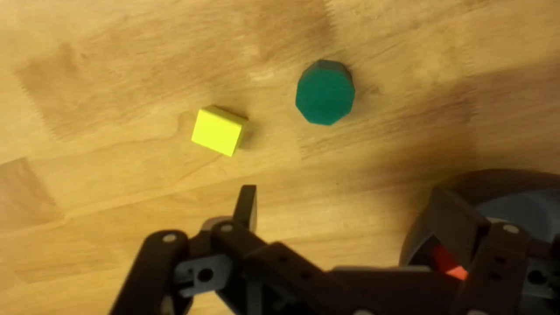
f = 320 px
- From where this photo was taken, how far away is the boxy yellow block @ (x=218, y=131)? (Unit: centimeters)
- ~24.3 cm
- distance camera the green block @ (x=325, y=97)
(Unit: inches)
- ~8.2 in
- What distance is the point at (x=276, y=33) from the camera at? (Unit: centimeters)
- ~23.3 cm
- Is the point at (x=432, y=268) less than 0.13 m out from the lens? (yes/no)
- No
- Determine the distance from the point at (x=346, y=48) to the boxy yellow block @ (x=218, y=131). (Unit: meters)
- ~0.112 m
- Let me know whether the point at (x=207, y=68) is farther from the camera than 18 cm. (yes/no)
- Yes
